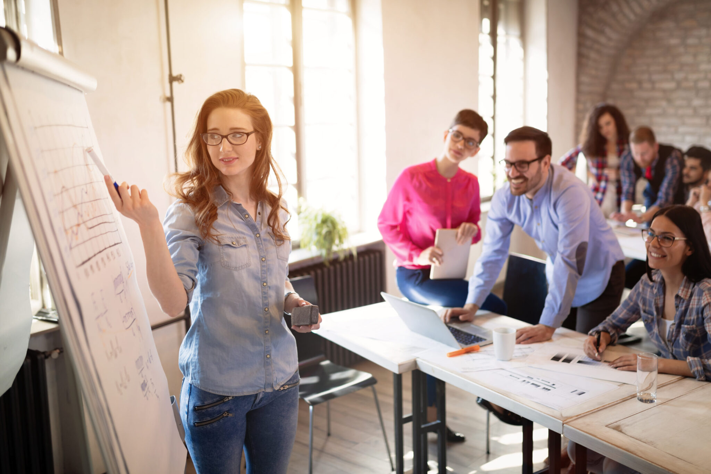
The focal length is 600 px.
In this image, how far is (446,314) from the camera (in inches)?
103

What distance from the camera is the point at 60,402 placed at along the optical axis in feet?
8.77

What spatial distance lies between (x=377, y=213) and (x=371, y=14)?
1.45m

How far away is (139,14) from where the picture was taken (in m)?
2.83

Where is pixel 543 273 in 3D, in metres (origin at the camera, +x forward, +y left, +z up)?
(2.86, -0.90, -0.17)

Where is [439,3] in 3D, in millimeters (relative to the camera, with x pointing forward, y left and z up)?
(4844, -679, 1893)

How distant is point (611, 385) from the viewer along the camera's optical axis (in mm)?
1877

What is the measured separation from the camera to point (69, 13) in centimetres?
254

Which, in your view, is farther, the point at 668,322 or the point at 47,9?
the point at 47,9

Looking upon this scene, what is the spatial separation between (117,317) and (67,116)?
0.47m

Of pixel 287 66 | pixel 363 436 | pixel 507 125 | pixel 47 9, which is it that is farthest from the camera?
pixel 507 125

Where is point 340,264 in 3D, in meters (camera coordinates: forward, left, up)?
(3.98, 0.10, -0.19)

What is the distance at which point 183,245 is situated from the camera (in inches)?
58.7

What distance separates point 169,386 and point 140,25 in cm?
183

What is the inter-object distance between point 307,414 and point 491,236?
163 cm

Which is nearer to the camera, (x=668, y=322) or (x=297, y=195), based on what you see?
(x=668, y=322)

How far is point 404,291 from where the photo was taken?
10.3 ft

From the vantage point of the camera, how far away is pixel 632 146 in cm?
467

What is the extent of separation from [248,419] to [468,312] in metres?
1.24

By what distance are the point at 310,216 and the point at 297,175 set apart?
53 centimetres

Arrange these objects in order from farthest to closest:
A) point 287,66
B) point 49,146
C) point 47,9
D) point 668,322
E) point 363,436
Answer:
1. point 287,66
2. point 363,436
3. point 47,9
4. point 668,322
5. point 49,146

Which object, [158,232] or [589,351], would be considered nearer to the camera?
[158,232]

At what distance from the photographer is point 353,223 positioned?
4688 mm
